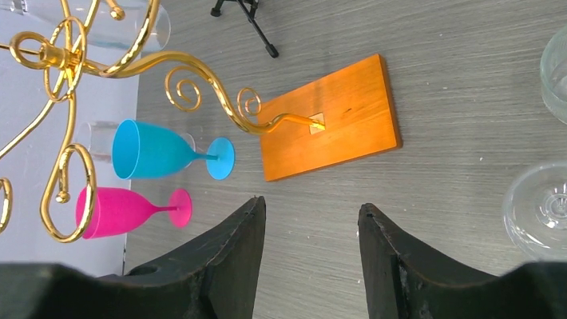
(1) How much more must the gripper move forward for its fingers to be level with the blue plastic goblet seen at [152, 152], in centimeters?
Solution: 23.1 cm.
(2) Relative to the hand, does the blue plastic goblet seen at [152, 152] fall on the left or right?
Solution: Left.
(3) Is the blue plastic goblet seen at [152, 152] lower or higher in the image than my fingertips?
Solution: Higher.
